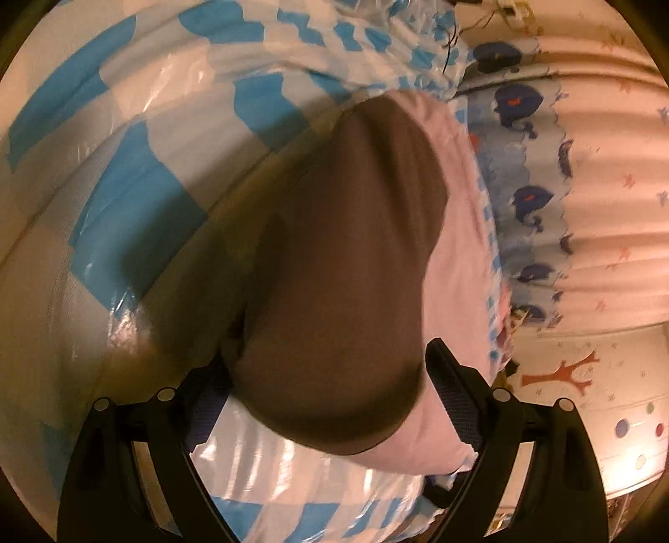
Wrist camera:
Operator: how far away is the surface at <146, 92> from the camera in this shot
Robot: Its depth is about 64 millimeters.
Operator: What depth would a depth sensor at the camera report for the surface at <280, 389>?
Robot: About 86 millimeters from the camera.
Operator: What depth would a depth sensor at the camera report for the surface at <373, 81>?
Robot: About 251 millimeters.
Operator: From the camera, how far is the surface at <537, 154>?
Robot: 689 millimeters.
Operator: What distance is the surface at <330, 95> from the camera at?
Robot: Somewhere near 177 millimeters.
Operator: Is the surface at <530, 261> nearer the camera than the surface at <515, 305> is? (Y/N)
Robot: Y
